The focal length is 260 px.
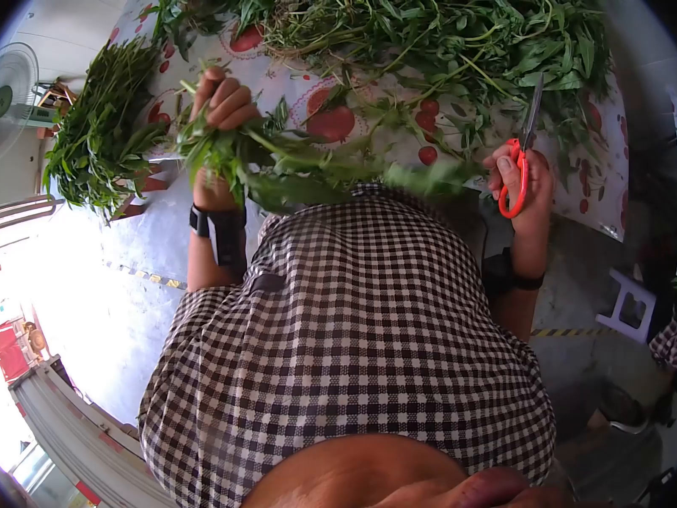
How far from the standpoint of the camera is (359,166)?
11.38 inches

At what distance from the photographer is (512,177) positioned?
226 mm

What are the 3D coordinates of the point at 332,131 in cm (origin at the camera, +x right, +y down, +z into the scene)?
(-0.8, -15.8, 30.8)

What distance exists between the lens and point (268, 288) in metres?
0.242

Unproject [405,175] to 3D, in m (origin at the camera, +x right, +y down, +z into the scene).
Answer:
(0.070, -0.082, 0.256)

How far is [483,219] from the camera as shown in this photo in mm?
522

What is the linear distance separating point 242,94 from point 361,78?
6.38 inches

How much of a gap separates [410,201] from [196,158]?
0.339m

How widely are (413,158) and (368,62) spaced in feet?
0.487

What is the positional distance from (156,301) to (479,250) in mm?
1802

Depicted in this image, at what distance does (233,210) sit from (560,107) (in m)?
0.527

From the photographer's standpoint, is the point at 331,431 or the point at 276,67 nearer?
the point at 331,431

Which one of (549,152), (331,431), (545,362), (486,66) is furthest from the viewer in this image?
(545,362)

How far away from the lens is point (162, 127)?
0.325 metres

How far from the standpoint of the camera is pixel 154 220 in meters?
1.269

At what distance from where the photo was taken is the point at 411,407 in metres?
0.139

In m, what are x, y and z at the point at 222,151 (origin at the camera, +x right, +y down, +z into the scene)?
(-0.116, -0.103, 0.229)

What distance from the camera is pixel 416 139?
0.303m

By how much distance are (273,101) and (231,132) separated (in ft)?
0.400

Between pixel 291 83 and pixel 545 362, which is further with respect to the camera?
pixel 545 362

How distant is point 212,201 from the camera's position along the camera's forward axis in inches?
11.17

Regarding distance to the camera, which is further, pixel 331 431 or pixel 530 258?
pixel 530 258

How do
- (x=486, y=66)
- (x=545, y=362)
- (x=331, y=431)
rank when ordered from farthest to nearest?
1. (x=545, y=362)
2. (x=486, y=66)
3. (x=331, y=431)
